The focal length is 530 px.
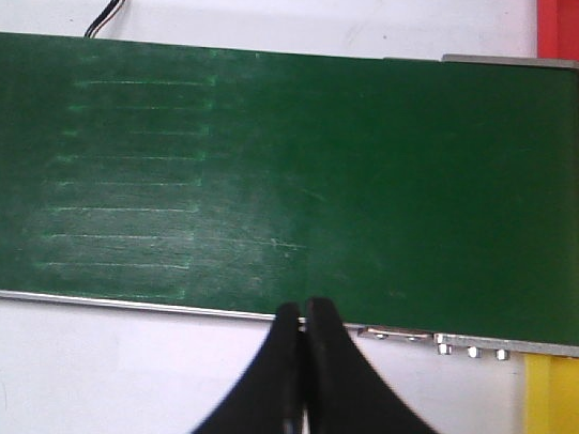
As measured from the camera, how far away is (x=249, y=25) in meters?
0.385

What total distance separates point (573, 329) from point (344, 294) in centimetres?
11.1

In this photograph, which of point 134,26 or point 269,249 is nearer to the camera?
point 269,249

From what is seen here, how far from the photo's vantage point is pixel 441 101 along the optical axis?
287 mm

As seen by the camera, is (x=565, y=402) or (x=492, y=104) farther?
(x=565, y=402)

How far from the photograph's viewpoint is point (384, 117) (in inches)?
11.27

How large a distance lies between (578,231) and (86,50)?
0.285 m

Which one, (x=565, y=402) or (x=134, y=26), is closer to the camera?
(x=565, y=402)

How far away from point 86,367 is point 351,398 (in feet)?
0.968

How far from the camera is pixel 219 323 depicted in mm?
334

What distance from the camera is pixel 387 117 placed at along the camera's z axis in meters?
0.286

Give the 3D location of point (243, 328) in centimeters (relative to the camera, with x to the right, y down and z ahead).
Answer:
(-2.9, 7.0, 33.3)

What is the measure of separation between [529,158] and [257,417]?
250mm

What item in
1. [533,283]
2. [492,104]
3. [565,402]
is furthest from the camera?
[565,402]

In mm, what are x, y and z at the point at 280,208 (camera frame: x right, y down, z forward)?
(-4, -4, 277)

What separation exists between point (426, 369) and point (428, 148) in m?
0.135

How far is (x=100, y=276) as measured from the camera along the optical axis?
0.896ft

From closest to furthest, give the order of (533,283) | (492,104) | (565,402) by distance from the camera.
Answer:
1. (533,283)
2. (492,104)
3. (565,402)

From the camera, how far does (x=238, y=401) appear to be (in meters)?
0.077

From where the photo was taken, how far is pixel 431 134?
0.927 ft

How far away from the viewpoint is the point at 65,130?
0.293 m

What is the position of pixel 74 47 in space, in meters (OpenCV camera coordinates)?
(-0.123, -0.097, 0.304)

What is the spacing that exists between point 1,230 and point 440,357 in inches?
10.12
